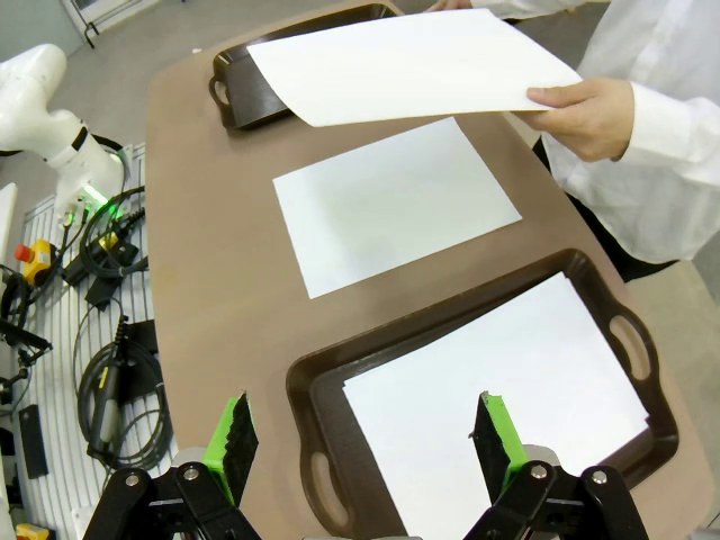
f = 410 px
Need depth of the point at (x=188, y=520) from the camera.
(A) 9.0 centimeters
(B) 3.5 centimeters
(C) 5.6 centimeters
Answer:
A
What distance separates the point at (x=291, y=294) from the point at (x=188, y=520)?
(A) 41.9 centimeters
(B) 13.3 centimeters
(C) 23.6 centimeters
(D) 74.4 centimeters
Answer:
A
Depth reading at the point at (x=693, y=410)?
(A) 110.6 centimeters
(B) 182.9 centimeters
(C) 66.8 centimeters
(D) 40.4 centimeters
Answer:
A
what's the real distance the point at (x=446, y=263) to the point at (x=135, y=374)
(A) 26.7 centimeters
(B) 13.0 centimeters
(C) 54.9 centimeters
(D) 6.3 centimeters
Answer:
C
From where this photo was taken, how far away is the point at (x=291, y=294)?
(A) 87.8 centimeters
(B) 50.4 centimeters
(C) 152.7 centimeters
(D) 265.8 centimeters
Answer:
B
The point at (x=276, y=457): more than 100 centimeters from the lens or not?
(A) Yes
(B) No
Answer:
B
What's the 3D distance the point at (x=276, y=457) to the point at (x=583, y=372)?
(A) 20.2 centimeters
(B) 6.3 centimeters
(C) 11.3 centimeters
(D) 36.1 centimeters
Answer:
D
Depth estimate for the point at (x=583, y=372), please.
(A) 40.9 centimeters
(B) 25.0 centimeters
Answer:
A
